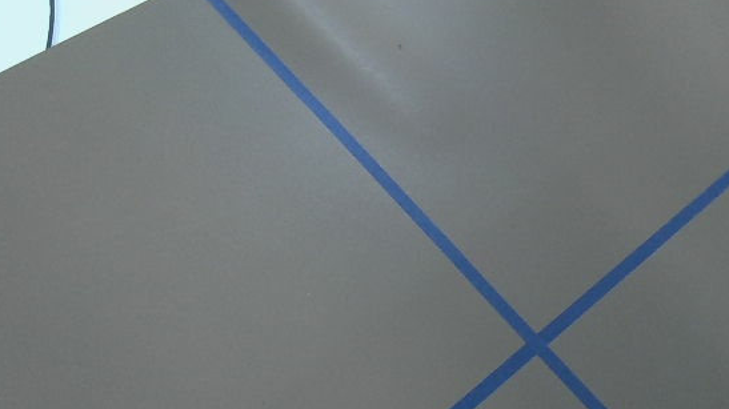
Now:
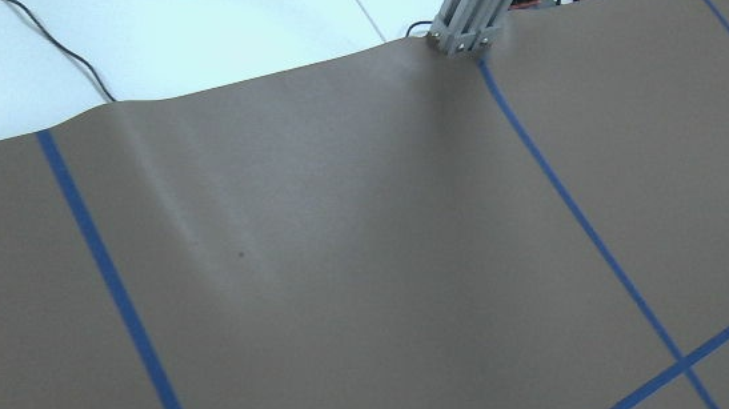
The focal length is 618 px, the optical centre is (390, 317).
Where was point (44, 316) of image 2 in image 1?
[252, 124]
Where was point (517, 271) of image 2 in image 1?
[661, 17]
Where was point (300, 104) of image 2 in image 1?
out of view
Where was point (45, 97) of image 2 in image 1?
out of view
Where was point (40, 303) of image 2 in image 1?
[245, 114]
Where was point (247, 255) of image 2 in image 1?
[406, 46]
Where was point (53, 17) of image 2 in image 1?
out of view
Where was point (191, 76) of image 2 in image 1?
out of view
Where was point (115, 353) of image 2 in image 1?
[320, 144]
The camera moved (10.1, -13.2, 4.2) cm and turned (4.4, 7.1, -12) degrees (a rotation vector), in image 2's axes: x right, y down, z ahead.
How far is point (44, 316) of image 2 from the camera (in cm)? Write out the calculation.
In image 1: (252, 124)
Lens distortion: small
With the camera's turn undone = (252, 124) rotated by (-4.4, -7.1, 12) degrees = (213, 137)
Disparity in y = 137 - 316 = -179 px
Pixels from centre = 137 - 317 = -180 px
Depth = (focal length * move down - pixels from centre * move ahead) / disparity = (618 * (-13.2) - (-180) * 4.2) / (-179) = (-8157.6 - (-756)) / (-179) = -7401.6 / (-179) = 41.3 cm
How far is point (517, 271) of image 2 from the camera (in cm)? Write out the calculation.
In image 1: (661, 17)
Lens distortion: small
With the camera's turn undone = (661, 17) rotated by (-4.4, -7.1, 12) degrees = (614, 136)
Disparity in y = 136 - 271 = -135 px
Pixels from centre = 136 - 317 = -181 px
Depth = (focal length * move down - pixels from centre * move ahead) / disparity = (618 * (-13.2) - (-181) * 4.2) / (-135) = (-8157.6 - (-760.2)) / (-135) = -7397.4 / (-135) = 54.8 cm
